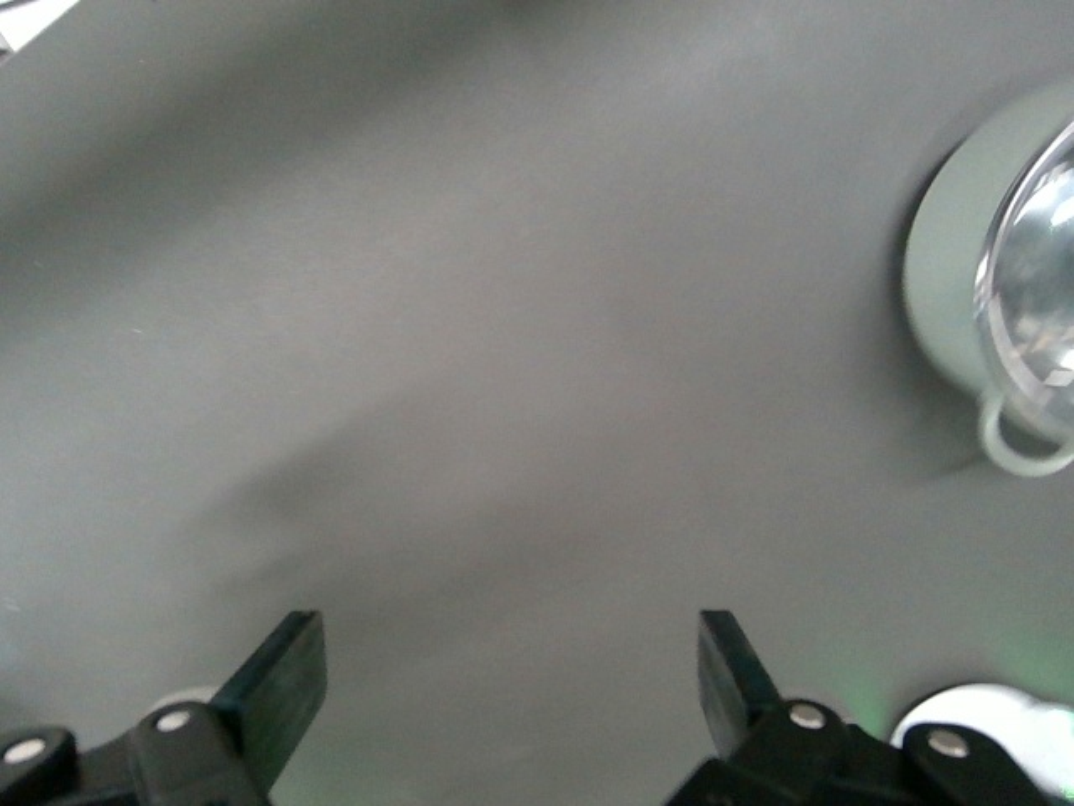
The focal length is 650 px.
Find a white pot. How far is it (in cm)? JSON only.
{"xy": [990, 251], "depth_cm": 40.0}
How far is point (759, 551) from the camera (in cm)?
62.3
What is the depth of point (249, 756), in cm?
11.7
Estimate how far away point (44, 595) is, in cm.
73.5
